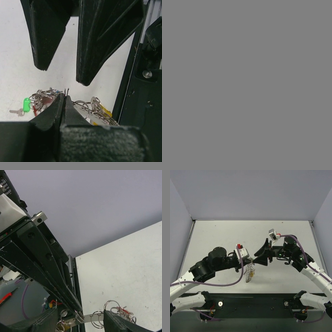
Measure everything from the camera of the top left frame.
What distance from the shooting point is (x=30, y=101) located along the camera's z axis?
0.45 m

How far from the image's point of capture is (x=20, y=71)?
0.49 metres

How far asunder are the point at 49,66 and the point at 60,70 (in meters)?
0.04

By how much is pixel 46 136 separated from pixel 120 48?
532 mm

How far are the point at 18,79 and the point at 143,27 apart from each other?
1.722ft

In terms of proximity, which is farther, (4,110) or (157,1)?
(157,1)

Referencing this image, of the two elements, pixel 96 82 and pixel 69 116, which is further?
pixel 96 82

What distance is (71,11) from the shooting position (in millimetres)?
151

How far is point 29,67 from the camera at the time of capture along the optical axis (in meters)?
0.50

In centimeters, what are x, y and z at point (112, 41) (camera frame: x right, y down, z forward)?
(2.6, -3.4, 12.2)

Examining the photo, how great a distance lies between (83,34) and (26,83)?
1.372 feet

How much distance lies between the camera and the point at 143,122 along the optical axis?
43.0 cm

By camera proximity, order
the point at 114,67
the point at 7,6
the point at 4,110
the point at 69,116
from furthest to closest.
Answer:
the point at 7,6 → the point at 114,67 → the point at 4,110 → the point at 69,116

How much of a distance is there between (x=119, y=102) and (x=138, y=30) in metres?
0.31

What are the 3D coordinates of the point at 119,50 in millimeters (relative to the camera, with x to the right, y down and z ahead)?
(140, -113, 530)

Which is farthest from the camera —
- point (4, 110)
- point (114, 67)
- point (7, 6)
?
point (7, 6)

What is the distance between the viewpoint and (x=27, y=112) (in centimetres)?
43.5

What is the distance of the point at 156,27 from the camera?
0.41 metres

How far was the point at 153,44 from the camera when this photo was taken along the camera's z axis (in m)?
0.42

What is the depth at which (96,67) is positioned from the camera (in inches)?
4.78

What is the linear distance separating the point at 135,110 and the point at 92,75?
36.9cm

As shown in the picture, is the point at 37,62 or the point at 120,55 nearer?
the point at 37,62

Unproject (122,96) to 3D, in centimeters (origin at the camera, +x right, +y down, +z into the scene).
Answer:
(13.3, 5.1, 46.5)
